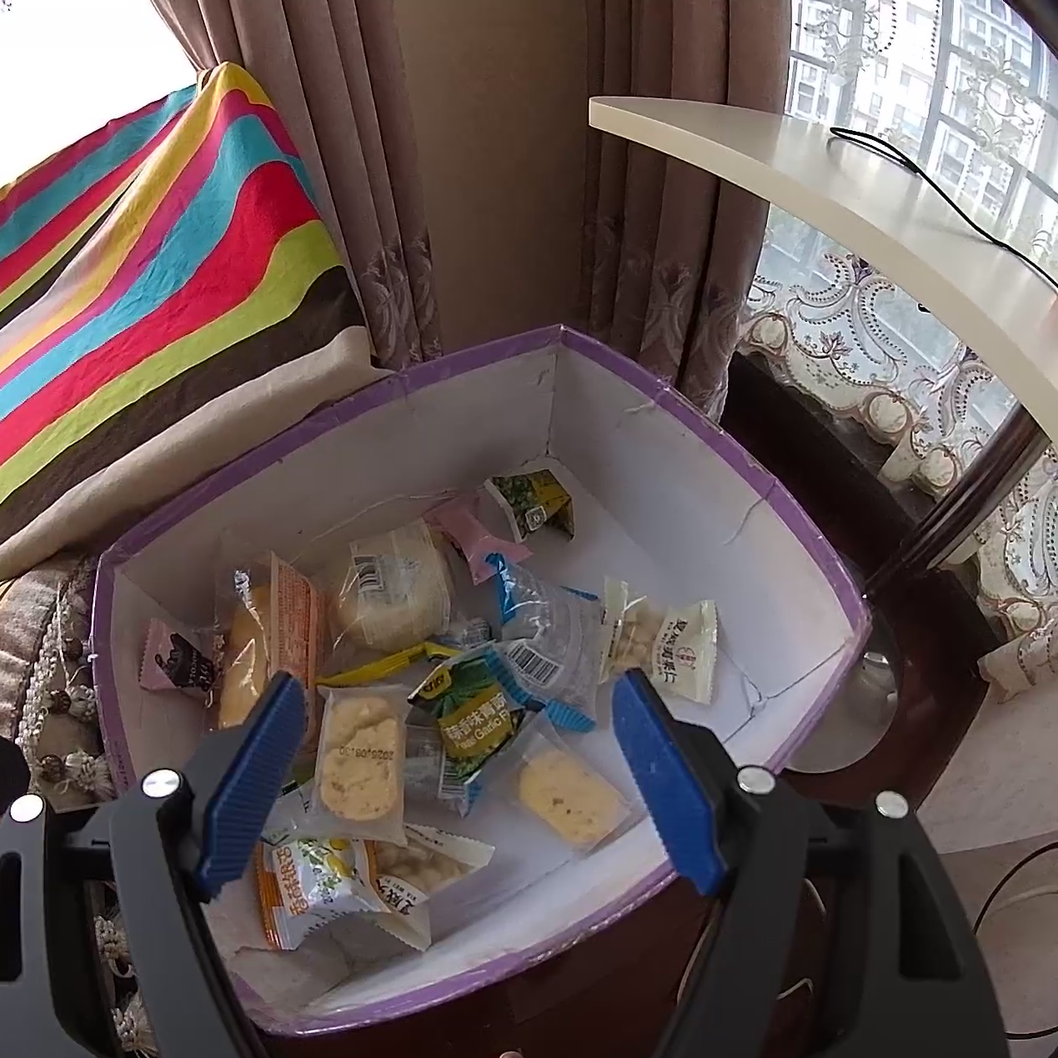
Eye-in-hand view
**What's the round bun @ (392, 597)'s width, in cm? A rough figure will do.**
6 cm

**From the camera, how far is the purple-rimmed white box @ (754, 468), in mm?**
218 mm

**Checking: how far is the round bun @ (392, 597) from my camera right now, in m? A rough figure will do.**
0.27 m

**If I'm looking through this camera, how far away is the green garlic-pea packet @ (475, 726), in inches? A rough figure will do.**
9 in

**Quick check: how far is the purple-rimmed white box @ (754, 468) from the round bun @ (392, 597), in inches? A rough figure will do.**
8 in

